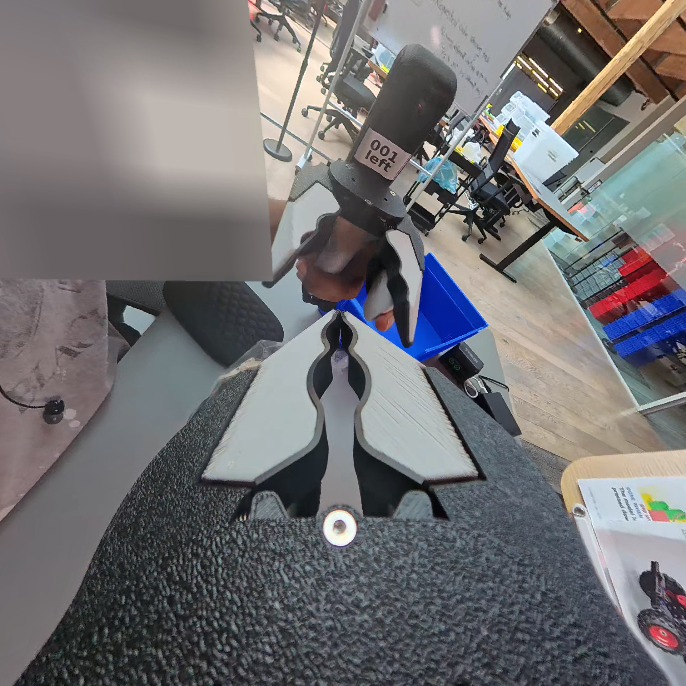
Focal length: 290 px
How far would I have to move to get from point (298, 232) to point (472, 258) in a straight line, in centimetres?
339.0
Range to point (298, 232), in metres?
0.169
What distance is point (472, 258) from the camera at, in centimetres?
312.4
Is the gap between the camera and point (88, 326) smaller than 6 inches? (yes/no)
No
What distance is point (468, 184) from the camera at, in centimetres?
260.0
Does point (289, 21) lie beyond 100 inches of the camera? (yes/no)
Yes
